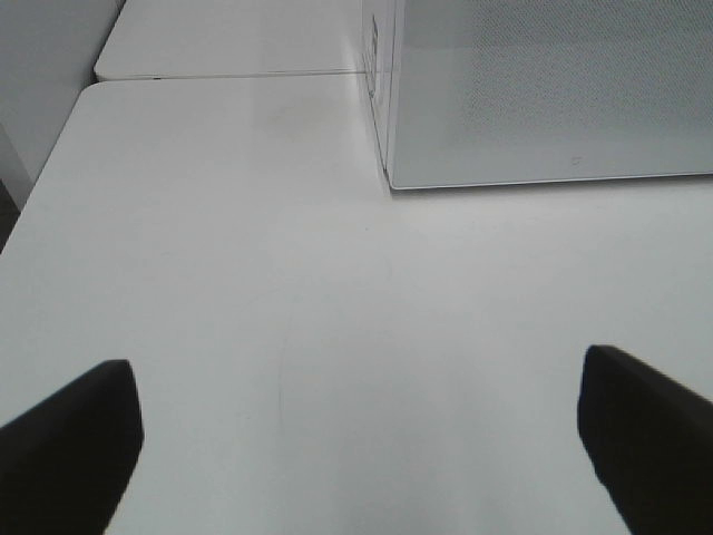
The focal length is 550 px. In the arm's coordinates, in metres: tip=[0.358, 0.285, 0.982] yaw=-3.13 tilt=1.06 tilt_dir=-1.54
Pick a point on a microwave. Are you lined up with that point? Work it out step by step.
Microwave: pixel (494, 91)
Where the gripper would land, going straight down: below the picture
Gap right in the picture ~ 0.118 m
Gap up in the picture ~ 0.348 m
Picture right, in the arm's axes = (cos(yaw), sin(yaw)) = (cos(-3.13), sin(-3.13)) = (-1.000, -0.012)
Picture up, in the arm's axes = (-sin(yaw), cos(yaw)) = (0.012, -1.000)
Move = gap right * picture right + gap up * picture up = 0.118 * (-1.000, -0.012) + 0.348 * (0.012, -1.000) = (-0.114, -0.349) m
New position = tip + move = (0.358, 0.285) + (-0.114, -0.349) = (0.244, -0.064) m
Distance to move = sqrt((-0.114)**2 + (-0.349)**2) = 0.367 m
Lined up (within 0.02 m)? 0.367 >= 0.02, so no
